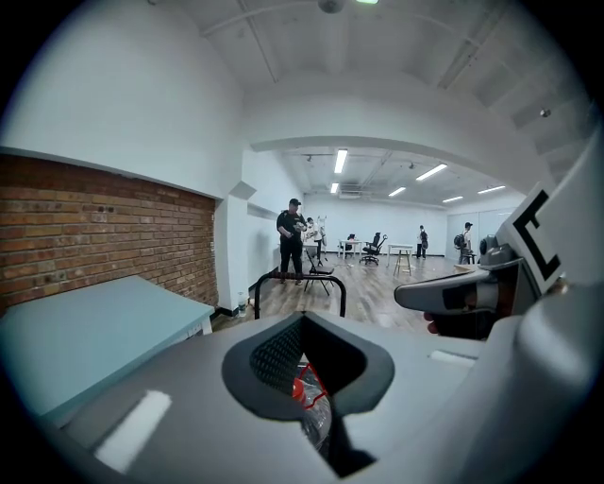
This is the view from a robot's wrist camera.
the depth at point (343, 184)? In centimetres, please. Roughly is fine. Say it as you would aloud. five hundred fifty-three centimetres
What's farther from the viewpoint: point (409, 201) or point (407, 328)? point (409, 201)
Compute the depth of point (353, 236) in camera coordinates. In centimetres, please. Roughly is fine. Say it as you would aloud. five hundred fifty-five centimetres
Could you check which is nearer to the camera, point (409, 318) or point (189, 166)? point (189, 166)
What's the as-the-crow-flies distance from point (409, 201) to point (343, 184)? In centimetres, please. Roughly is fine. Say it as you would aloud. three hundred two centimetres
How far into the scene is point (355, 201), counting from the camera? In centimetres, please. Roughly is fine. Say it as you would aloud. five hundred fifty-eight centimetres
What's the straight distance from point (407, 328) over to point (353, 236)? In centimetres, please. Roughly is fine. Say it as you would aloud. four hundred fifty-three centimetres
